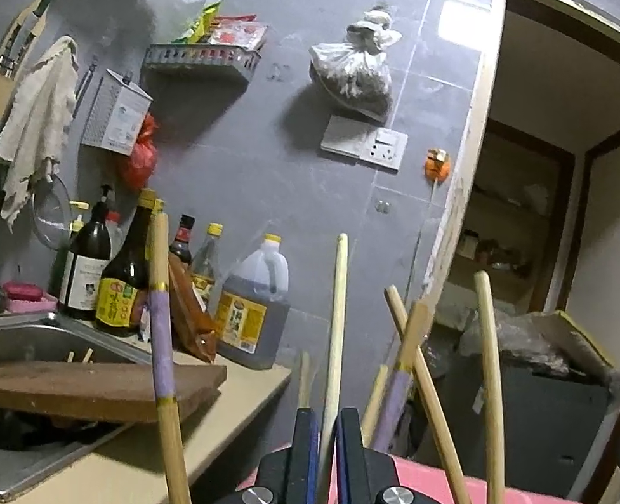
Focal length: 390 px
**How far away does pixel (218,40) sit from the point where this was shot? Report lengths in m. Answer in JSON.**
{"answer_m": 0.792}

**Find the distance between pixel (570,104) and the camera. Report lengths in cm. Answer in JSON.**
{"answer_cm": 169.4}

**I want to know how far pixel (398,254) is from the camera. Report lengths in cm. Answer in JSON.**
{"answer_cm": 78.7}

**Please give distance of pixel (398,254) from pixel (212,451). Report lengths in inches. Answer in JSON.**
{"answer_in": 21.6}

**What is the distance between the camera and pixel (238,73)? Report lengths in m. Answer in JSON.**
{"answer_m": 0.808}

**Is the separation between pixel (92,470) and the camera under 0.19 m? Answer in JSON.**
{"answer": false}

